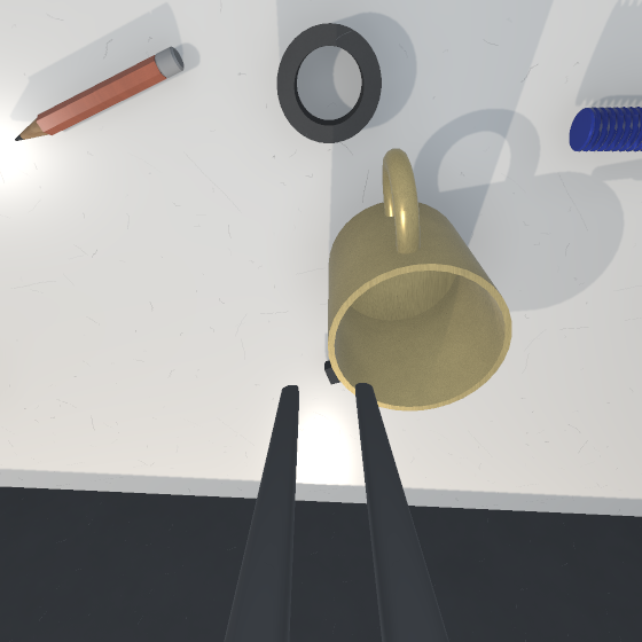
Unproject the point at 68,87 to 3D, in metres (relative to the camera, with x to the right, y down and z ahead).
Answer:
(-0.127, -0.117, 0.208)

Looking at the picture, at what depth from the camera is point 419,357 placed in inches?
9.45

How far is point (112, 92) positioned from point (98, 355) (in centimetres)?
18.1

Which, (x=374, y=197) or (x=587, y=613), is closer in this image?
(x=374, y=197)

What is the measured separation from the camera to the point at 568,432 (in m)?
0.337

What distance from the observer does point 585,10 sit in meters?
0.187

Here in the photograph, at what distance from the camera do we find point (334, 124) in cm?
20.0

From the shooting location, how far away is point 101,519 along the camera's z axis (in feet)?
2.029

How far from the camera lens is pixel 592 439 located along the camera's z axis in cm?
34.1

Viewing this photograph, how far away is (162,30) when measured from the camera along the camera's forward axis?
0.638 feet

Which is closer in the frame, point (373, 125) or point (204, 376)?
point (373, 125)

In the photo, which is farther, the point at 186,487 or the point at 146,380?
the point at 186,487

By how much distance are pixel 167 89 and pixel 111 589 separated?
0.606 m

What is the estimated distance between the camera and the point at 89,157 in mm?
227

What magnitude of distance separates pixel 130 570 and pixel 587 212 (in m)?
0.659

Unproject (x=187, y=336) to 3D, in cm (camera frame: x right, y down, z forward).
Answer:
(-9.4, 1.1, 29.2)

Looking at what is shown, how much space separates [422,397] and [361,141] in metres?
0.138
